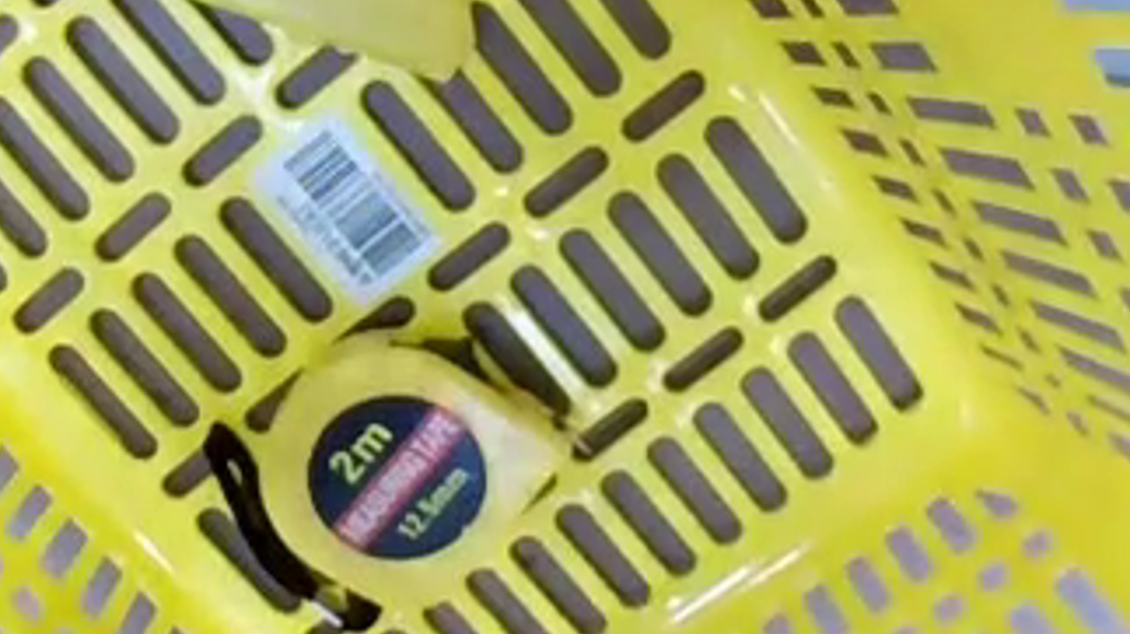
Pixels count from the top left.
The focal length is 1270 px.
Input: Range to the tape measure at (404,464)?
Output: 278 millimeters
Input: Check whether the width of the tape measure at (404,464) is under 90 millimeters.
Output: yes
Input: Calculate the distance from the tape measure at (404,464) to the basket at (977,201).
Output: 134 millimeters
